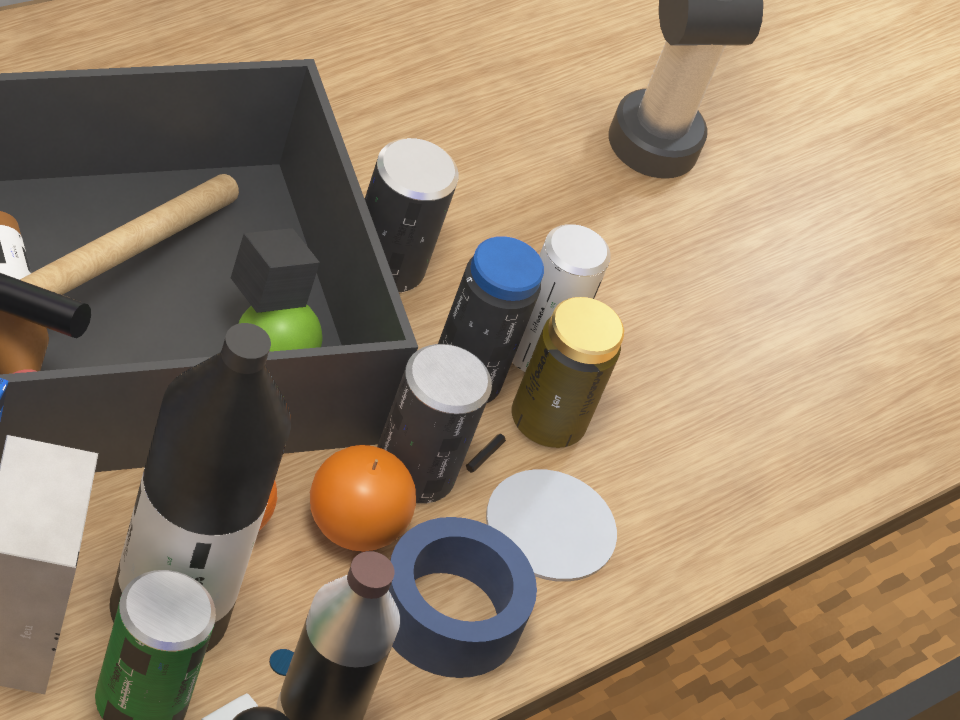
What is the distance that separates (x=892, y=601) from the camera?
3394 millimetres

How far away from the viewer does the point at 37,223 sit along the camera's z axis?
2342 mm

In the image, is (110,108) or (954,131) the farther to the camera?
(954,131)

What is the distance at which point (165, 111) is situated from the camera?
7.721 ft

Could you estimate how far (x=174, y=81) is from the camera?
232.8cm

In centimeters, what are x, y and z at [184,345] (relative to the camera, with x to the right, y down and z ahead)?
(-23.1, -1.1, 229.9)

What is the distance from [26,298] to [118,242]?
12.5 centimetres

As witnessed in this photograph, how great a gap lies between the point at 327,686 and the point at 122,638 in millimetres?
149

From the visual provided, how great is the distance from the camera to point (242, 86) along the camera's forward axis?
2.357m

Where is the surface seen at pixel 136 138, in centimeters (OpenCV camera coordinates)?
(-27.7, -17.8, 236.9)

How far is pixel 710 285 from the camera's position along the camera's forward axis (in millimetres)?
2486

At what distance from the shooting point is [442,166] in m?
2.324

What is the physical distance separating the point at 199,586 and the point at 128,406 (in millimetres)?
196

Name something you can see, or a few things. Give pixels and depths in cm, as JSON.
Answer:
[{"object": "coin", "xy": [281, 661], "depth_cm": 213.5}, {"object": "coaster", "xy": [554, 523], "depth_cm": 227.6}]

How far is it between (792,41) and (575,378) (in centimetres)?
58.9

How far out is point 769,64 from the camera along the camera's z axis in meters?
2.683

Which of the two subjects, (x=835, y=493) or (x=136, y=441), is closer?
(x=136, y=441)

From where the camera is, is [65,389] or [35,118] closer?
[65,389]
